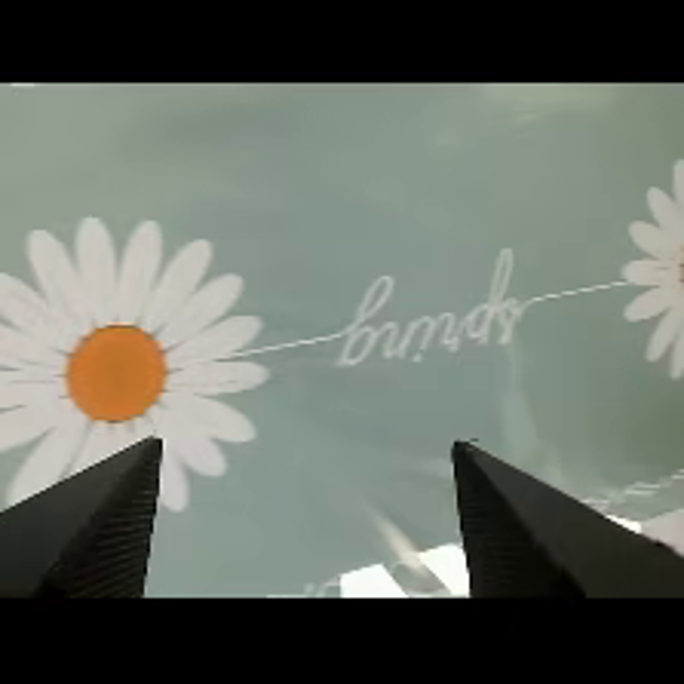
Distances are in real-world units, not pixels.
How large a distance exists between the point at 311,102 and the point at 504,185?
0.10 m

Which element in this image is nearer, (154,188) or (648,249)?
(154,188)

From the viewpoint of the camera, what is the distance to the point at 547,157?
355mm

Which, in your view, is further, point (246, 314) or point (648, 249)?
point (648, 249)

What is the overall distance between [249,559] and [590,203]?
23.5cm

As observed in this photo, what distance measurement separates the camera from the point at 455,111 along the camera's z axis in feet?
1.09

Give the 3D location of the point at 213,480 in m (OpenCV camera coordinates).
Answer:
(-0.053, 0.057, 0.302)

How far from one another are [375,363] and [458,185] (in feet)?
0.29

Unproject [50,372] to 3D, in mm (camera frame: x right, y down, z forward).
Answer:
(-109, 12, 273)

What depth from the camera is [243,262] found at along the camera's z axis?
11.79 inches

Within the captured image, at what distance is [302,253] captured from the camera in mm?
309

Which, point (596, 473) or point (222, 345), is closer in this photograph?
point (222, 345)

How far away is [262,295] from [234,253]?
21 millimetres

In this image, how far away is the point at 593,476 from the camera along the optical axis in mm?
388

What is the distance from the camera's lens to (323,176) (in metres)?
0.31

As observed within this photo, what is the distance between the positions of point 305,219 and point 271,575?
0.504 ft

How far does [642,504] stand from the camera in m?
0.41

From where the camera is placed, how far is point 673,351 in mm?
402

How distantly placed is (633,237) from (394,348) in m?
0.15

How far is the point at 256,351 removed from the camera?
0.30 m

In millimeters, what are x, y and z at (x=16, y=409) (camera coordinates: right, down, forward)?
(-120, 25, 269)
